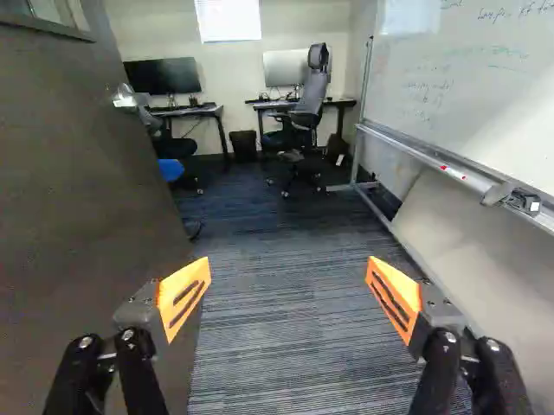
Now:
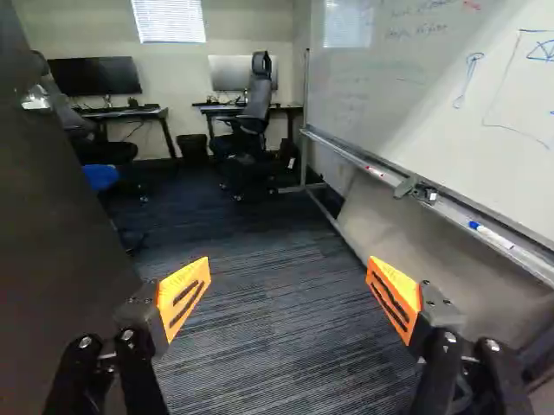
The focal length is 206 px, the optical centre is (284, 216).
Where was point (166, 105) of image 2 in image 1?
[222, 103]
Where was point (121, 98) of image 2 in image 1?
[183, 97]
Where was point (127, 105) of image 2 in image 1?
[188, 103]
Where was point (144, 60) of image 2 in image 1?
[205, 59]
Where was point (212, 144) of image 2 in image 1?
[262, 140]
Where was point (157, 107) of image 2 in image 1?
[214, 105]
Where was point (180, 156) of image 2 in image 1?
[231, 151]
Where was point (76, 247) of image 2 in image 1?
[153, 235]
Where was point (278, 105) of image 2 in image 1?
[329, 99]
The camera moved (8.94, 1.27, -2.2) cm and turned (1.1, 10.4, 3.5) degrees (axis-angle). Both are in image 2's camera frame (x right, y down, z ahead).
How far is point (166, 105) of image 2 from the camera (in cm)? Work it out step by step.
Match in image 1: (222, 103)
Lens distortion: small
Without the rotation = (222, 103) rotated by (-1.1, -10.4, -3.5) degrees = (172, 105)
Disparity in x = 172 − 166 = 6 px, too small to triangulate
Estimated depth ≈ 264.3 cm
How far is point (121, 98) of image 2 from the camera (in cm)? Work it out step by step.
Match in image 1: (183, 97)
Lens distortion: small
Without the rotation = (183, 97) rotated by (-1.1, -10.4, -3.5) degrees = (125, 97)
Disparity in x = 125 − 121 = 4 px, too small to triangulate
Estimated depth ≈ 247.6 cm
